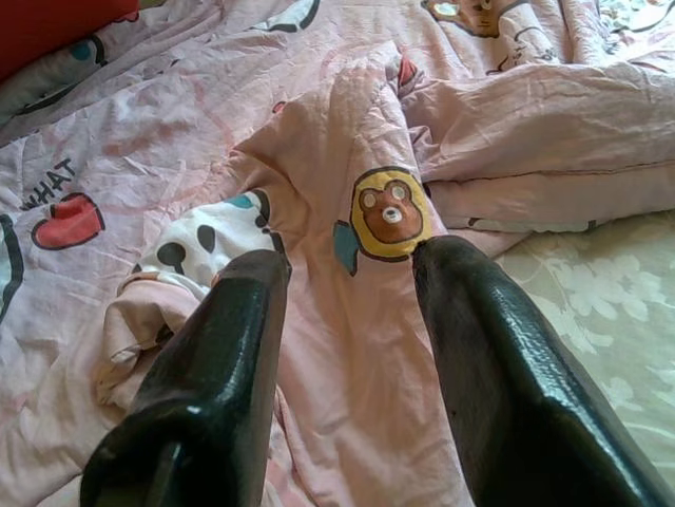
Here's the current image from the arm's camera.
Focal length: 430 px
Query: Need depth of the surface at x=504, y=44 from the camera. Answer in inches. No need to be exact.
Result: 20 in.
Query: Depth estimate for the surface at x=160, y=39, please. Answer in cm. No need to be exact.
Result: 57 cm.
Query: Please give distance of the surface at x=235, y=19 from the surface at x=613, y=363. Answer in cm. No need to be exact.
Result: 59 cm.
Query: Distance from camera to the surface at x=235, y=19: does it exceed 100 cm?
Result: No.
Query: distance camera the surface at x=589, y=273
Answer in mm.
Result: 348 mm.
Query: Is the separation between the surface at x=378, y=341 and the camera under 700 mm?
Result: Yes.
